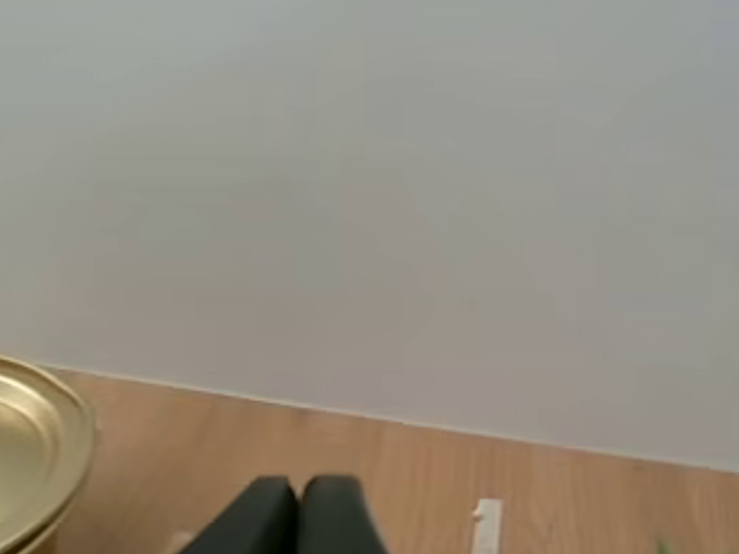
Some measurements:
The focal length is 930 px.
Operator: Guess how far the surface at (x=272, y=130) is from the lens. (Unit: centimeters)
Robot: Approximately 47.6 centimeters.
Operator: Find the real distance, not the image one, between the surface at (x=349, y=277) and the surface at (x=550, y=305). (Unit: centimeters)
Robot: Best guess: 10.8 centimeters.
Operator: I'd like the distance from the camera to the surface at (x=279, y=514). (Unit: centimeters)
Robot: 10.3 centimeters.
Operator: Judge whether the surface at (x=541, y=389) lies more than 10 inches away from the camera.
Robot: Yep
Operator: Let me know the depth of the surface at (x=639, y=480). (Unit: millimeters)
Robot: Approximately 491 millimeters.
